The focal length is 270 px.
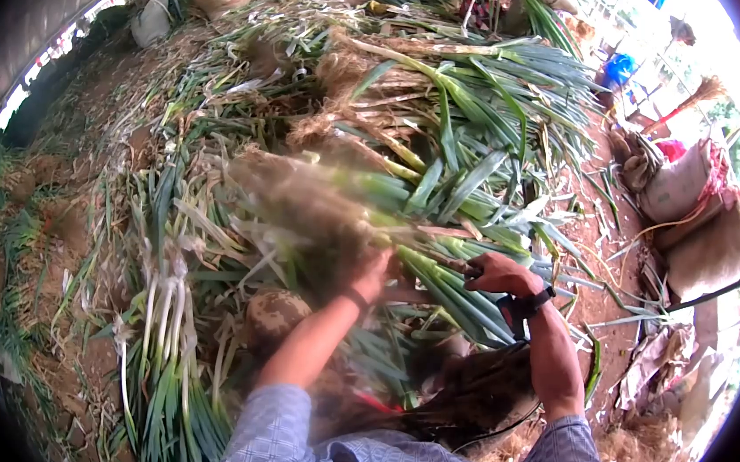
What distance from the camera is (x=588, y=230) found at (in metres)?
0.944

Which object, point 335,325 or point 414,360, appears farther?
point 414,360

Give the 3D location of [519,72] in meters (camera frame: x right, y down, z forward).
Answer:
(0.452, -0.468, 0.614)

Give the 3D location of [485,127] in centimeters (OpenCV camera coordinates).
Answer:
(31.8, -27.9, 64.7)

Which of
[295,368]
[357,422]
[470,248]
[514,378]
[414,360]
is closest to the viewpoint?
[295,368]

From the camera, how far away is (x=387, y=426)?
43.1cm

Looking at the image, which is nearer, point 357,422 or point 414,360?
point 357,422

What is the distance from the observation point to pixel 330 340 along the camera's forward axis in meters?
0.389

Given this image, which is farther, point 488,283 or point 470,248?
point 470,248

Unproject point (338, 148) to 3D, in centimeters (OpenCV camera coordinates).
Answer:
(-8.4, -21.9, 68.8)

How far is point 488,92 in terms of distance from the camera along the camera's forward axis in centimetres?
63.9

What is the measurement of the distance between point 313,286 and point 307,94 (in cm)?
85.8

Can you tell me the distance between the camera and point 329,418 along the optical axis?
0.408 m

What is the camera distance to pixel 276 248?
0.707 m

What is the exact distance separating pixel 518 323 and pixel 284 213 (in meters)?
0.694

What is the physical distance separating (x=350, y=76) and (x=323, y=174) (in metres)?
0.332

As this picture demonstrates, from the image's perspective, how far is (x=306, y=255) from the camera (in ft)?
2.530

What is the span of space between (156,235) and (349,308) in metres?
0.787

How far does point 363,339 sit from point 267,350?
45.0 centimetres

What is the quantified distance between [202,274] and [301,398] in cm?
64.7

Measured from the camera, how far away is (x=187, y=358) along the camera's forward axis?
0.681 meters

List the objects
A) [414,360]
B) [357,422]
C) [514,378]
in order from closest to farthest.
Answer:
1. [514,378]
2. [357,422]
3. [414,360]

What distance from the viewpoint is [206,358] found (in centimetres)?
74.6
